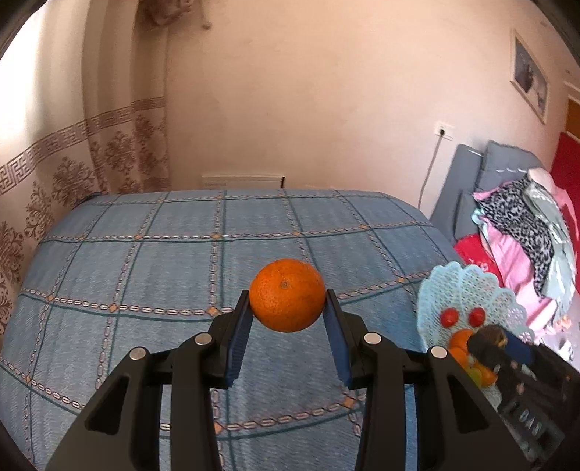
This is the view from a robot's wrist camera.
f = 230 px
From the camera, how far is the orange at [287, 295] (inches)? 4.1
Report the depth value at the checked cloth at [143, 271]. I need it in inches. 9.8
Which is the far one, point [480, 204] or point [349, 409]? point [480, 204]
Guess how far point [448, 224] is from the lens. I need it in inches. 50.6
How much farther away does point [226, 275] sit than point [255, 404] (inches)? 4.4
